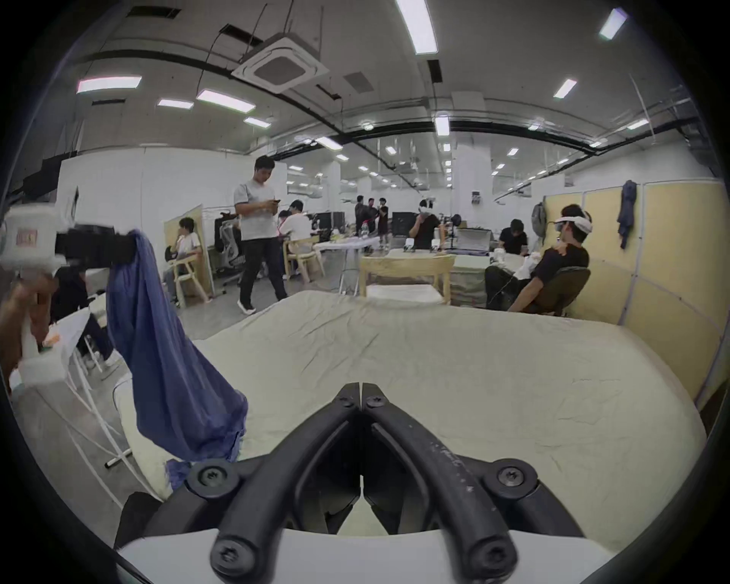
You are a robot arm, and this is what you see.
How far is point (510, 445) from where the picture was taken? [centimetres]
29.8 cm
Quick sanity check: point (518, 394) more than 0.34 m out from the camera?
yes
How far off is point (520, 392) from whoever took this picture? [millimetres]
427 mm
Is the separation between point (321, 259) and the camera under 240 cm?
no
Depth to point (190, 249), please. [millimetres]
2361 mm
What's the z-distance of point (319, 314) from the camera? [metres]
0.957 m
